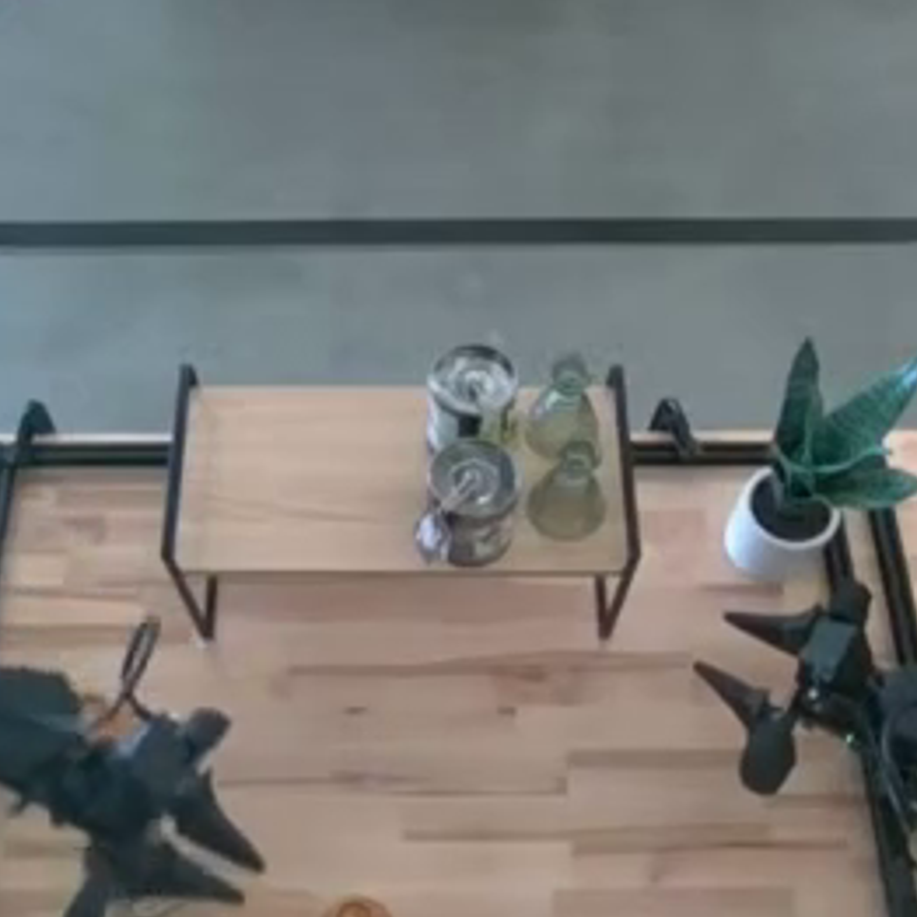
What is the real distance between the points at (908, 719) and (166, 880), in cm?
52.8
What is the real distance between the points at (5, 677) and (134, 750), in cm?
9.2
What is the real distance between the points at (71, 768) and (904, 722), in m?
0.578
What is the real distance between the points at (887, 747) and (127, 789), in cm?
57.5
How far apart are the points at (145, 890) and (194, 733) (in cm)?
11.2
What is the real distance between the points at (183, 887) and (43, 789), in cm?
11.4
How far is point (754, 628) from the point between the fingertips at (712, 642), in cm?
3.7
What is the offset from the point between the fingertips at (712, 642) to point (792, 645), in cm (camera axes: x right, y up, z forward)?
6.5, -0.3, -1.0
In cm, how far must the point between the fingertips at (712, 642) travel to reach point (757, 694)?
7.3
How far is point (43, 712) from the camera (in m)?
0.684
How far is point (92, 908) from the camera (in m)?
0.688
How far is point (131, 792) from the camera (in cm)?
70.8
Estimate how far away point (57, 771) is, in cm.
74.5
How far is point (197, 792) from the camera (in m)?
0.766
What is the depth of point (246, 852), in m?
0.771
